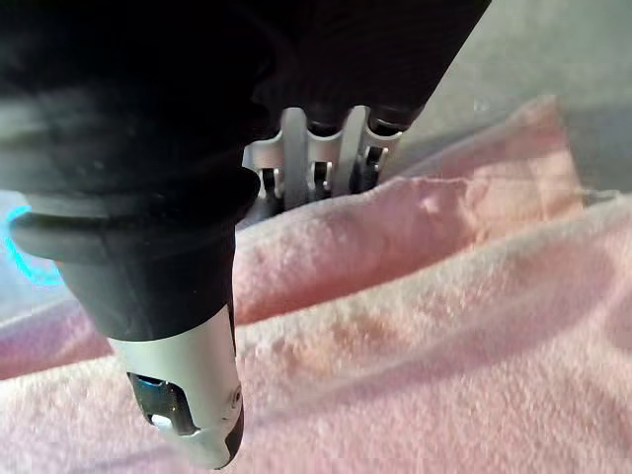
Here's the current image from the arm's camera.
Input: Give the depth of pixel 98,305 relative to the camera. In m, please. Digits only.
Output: 0.058
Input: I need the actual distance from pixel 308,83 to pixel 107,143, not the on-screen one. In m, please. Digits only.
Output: 0.047
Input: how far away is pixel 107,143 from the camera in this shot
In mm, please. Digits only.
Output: 43
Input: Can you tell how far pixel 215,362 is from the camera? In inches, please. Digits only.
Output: 2.8
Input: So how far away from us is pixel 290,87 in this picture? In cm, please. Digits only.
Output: 6.9
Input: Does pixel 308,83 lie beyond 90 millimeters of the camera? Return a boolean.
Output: False
